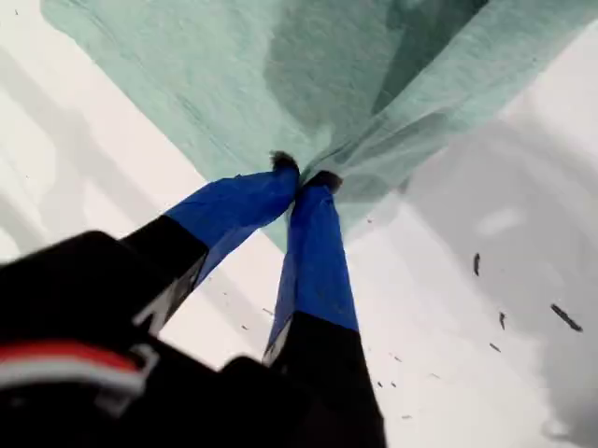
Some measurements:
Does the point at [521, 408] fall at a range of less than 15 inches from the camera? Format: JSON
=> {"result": true}
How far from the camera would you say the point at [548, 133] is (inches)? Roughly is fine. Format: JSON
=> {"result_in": 7}
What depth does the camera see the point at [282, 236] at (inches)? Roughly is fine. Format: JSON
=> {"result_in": 11}
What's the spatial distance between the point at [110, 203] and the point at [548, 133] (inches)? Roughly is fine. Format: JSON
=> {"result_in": 12}
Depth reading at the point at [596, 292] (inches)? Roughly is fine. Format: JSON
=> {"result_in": 8}
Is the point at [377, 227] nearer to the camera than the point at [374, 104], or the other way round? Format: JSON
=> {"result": "point at [374, 104]"}
